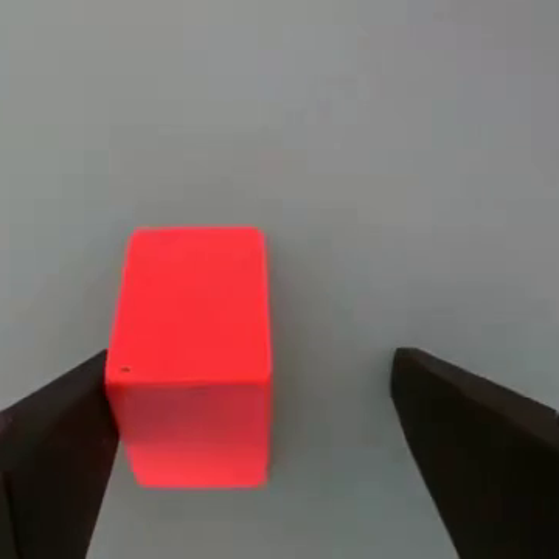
* **the red block measured length:** 53 millimeters.
* **the red block breadth:** 27 millimeters.
* **estimated depth of the red block:** 86 millimeters.
